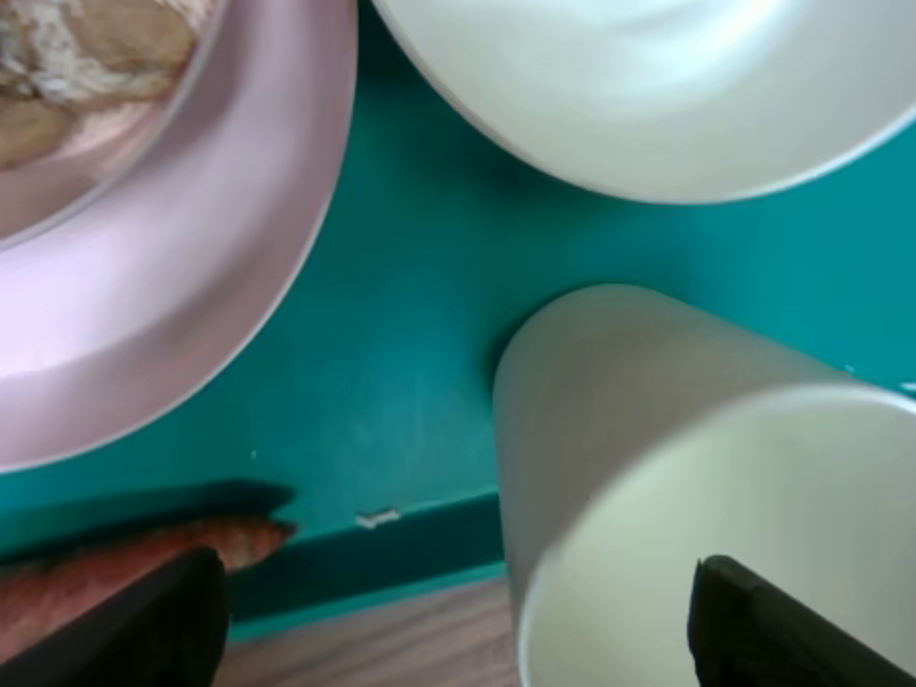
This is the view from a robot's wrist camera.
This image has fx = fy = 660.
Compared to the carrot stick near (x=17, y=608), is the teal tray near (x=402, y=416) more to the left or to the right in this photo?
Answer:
Right.
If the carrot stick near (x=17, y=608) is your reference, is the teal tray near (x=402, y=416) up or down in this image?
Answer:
Up.
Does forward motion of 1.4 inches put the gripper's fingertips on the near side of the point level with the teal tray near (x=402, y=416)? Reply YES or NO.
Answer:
YES.
